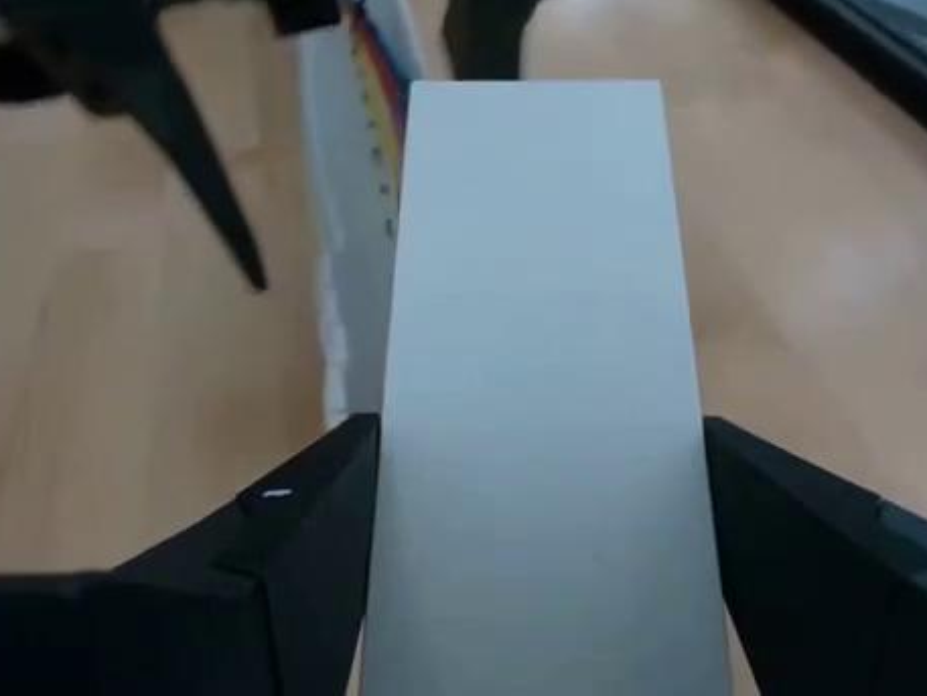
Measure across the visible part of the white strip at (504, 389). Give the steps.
Physical size ≈ 5.0 cm
Endpoints: (386, 389), (696, 389)
Size in the image = 696 - 386 = 310 px
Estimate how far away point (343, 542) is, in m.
0.081
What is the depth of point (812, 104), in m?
0.343
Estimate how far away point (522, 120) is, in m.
0.129
